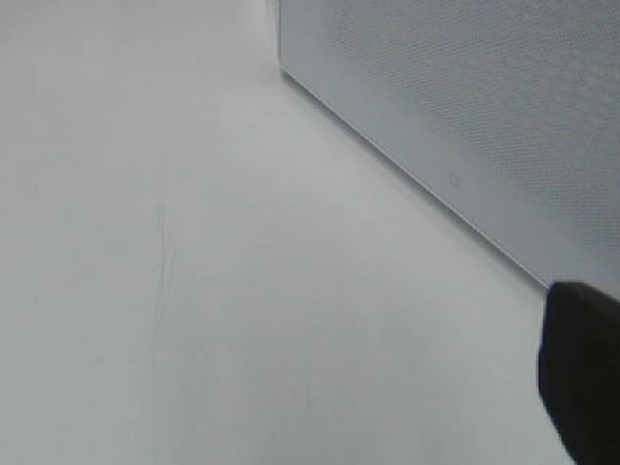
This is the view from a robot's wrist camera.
Q: So is the point at (10, 261) further from the camera than 300 mm, would you say?
A: Yes.
Q: is the point at (225, 109) more distant from the lens than the point at (83, 318)
A: Yes.
Q: What's the depth to the point at (468, 129)? Use a full sentence.
A: The point at (468, 129) lies at roughly 431 mm from the camera.
Q: Give me the range from the camera to the point at (389, 298). Use a full sentence.
A: The estimated depth of the point at (389, 298) from the camera is 440 mm.
Q: How distant is the point at (536, 114) from the point at (389, 298)? Use a full sentence.
A: The point at (536, 114) lies at a distance from the point at (389, 298) of about 139 mm.
Q: What's the camera depth reading for the point at (422, 281)? Use a full sentence.
A: From where the picture was taken, the point at (422, 281) is about 448 mm away.
